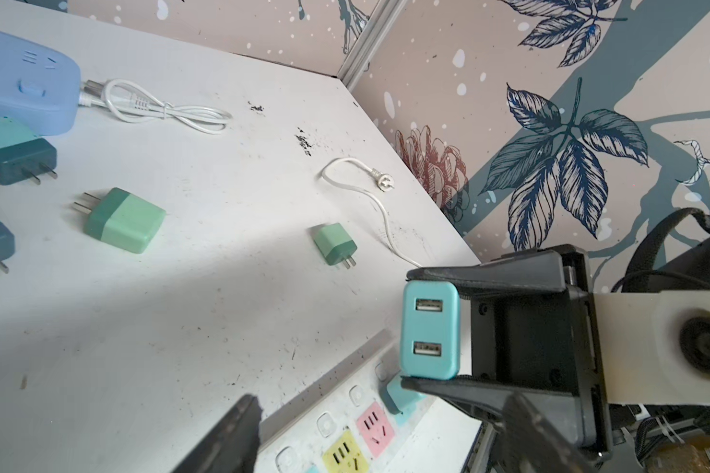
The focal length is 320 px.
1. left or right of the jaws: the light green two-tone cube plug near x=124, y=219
Left for the light green two-tone cube plug near x=124, y=219.
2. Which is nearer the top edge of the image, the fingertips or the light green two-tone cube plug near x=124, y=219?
The light green two-tone cube plug near x=124, y=219 is nearer the top of the image than the fingertips.
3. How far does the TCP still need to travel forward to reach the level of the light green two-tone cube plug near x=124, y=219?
Approximately 8 inches.
